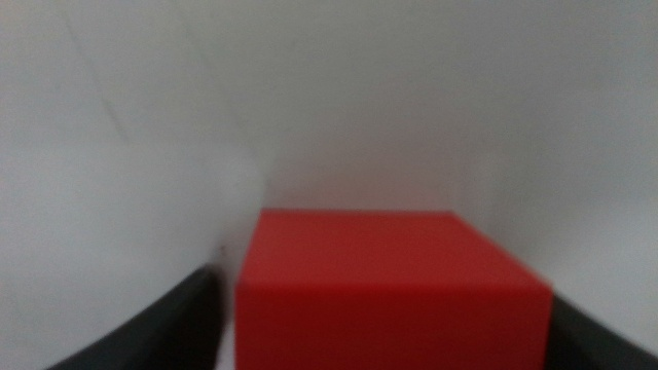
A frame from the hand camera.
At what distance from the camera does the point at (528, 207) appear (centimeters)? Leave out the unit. 12.9
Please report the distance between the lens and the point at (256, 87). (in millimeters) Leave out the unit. 115
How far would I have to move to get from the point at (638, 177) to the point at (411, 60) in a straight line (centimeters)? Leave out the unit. 7.3
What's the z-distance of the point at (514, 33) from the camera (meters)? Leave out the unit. 0.119
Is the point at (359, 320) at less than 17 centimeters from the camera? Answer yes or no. yes
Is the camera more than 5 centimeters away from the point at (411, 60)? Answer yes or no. yes
